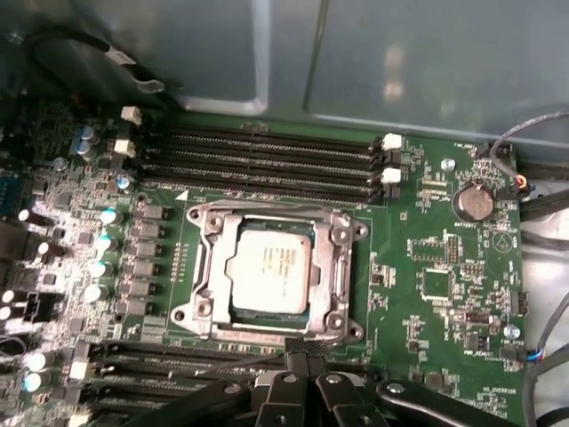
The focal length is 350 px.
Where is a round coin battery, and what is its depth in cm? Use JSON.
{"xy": [473, 202], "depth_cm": 20.2}
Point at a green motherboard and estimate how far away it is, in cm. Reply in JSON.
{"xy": [427, 294], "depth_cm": 19.6}
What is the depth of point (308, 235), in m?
0.196
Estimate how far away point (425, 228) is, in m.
0.204
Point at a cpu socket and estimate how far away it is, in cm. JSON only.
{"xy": [271, 271], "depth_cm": 18.7}
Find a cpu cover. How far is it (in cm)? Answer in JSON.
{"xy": [339, 266], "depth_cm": 19.1}
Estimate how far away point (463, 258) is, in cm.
20.1
